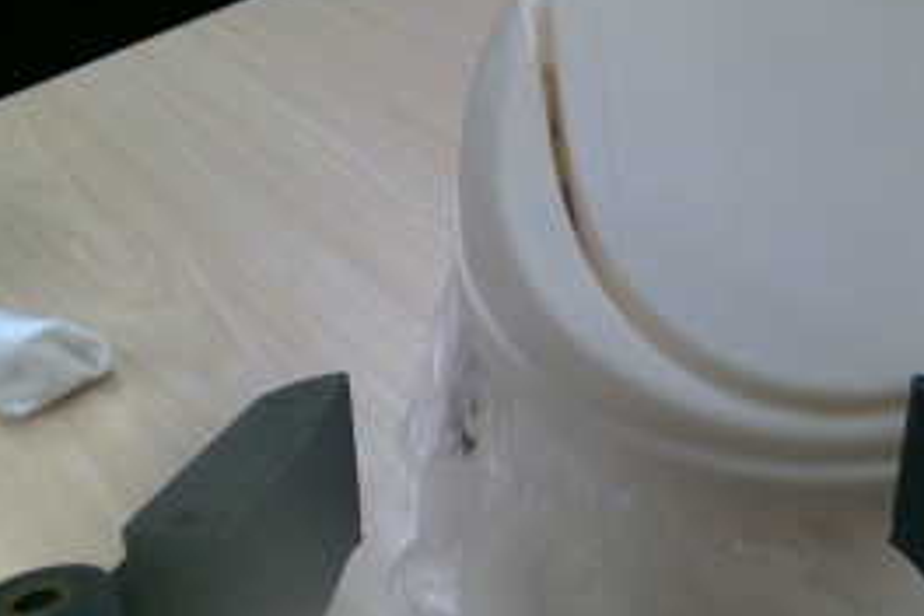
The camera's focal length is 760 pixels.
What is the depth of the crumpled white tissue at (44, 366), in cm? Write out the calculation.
Actual span ≈ 3.7 cm
Edges: (16, 312), (62, 398)
Span in pixels = √((62 - 16)² + (398 - 312)²) = 98 px
Distance from the camera = focal length × actual span / span in pixels = 760 × 3.7 / 98 = 28.7 cm
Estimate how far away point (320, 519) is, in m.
0.09
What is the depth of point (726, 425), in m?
0.12
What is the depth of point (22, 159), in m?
0.41
